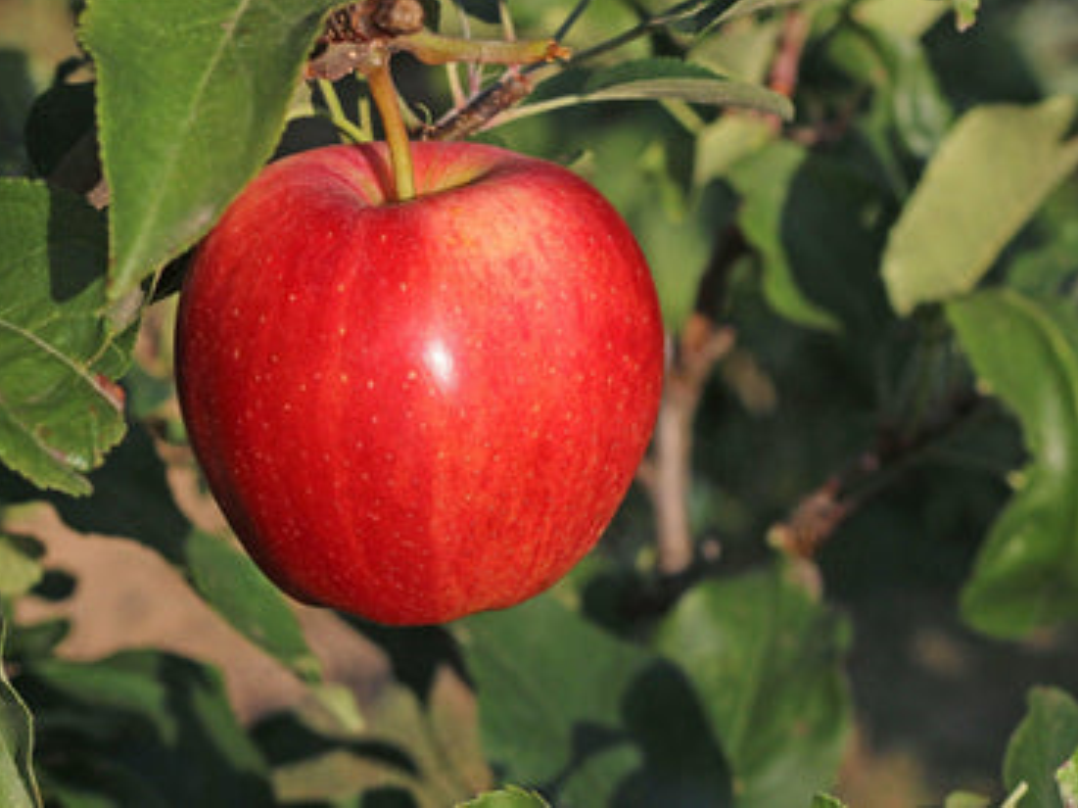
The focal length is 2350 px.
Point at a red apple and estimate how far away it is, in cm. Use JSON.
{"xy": [418, 374], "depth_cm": 37.8}
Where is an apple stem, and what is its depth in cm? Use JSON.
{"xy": [392, 124], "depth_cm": 38.9}
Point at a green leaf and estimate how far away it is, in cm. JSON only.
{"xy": [13, 321], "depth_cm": 36.3}
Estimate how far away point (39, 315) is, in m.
0.36
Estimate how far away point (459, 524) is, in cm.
39.4
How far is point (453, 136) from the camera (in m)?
0.43
